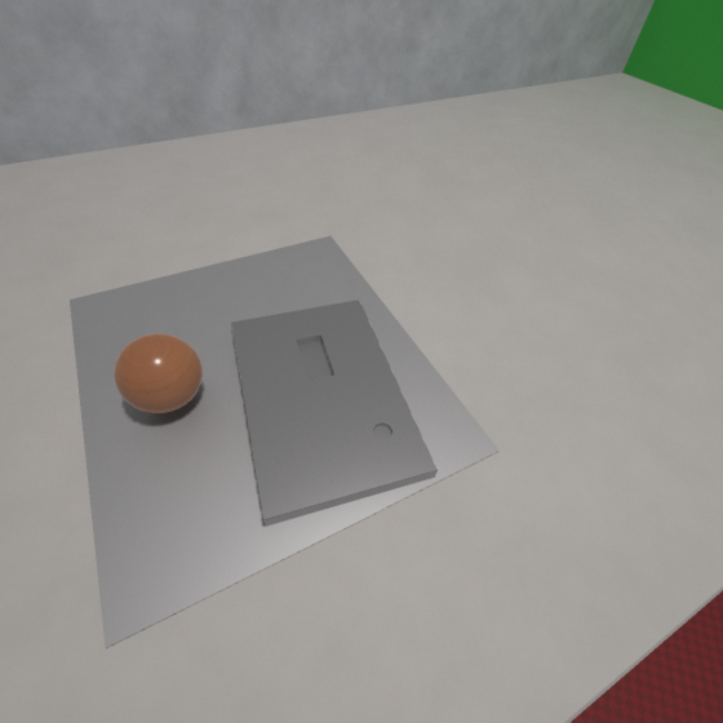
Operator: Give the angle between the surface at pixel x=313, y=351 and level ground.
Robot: 0°
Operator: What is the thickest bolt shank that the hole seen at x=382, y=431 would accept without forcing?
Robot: 16 mm
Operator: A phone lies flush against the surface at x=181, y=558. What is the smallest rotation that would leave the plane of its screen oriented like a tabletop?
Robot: 0°
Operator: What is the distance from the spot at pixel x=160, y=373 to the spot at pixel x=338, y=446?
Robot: 149 mm
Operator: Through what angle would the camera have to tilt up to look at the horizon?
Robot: 50°
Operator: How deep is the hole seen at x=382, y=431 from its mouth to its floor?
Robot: 5 mm
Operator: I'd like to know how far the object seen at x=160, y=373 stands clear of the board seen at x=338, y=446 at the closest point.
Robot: 32 mm
